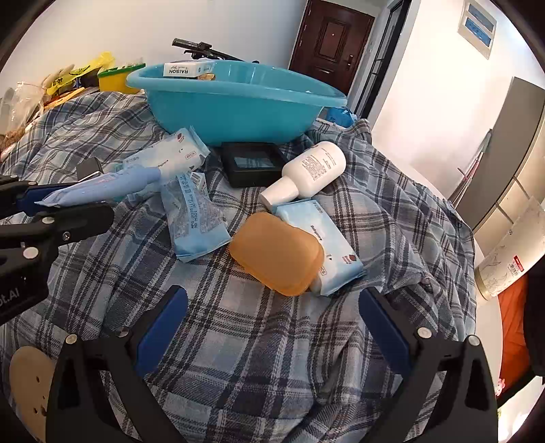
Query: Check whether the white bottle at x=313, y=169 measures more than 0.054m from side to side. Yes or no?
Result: no
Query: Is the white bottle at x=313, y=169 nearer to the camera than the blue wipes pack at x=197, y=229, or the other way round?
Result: the blue wipes pack
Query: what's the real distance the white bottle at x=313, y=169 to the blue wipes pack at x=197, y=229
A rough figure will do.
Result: approximately 11cm
